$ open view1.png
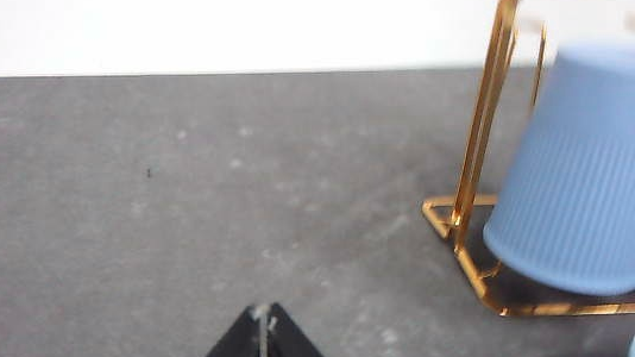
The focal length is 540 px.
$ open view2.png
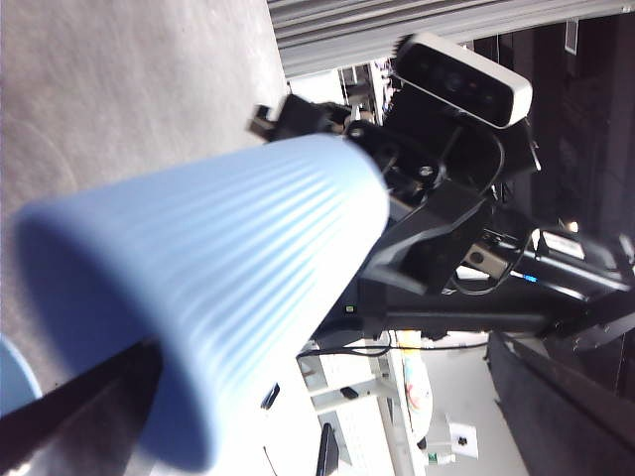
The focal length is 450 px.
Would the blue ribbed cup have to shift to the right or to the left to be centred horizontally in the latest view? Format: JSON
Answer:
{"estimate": "right"}
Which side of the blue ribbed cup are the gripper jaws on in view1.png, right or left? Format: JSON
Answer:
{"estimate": "left"}
